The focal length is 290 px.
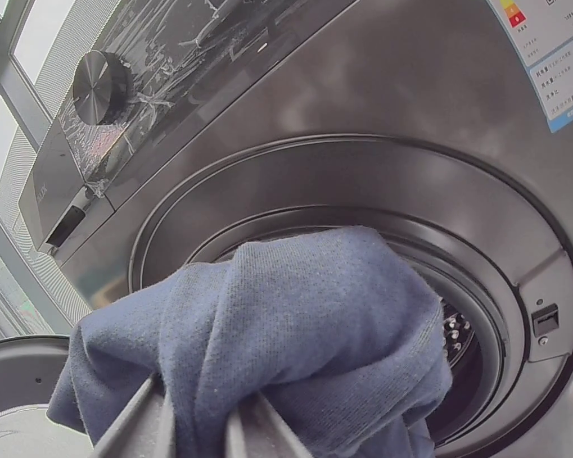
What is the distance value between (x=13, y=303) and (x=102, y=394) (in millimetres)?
3793

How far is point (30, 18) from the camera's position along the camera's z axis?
0.862 metres

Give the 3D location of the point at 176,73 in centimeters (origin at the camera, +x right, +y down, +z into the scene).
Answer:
(-6.4, -9.9, 15.9)

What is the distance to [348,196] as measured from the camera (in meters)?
0.192

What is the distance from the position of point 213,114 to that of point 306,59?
67 millimetres

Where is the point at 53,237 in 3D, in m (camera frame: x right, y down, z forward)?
(-0.287, 0.016, 0.288)

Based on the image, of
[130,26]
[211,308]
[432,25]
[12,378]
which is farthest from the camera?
[12,378]

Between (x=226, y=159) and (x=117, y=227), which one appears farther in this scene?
(x=117, y=227)

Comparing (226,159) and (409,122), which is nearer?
(409,122)

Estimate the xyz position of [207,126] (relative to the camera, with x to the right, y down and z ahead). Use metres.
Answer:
(-0.050, -0.068, 0.180)

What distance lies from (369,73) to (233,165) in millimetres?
102

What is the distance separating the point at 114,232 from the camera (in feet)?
0.835

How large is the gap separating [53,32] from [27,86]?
34.9cm

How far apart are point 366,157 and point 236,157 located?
82 mm

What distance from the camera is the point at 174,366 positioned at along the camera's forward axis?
0.067 m

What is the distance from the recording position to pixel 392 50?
13.8 cm

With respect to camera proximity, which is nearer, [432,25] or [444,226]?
[432,25]

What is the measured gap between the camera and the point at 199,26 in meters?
0.143

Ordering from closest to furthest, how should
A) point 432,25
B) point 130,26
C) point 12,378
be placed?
point 432,25 < point 130,26 < point 12,378

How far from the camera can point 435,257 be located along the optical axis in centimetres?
19.3

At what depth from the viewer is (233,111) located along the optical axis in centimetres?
17.2

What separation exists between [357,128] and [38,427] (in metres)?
0.432

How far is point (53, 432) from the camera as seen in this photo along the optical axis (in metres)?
0.223
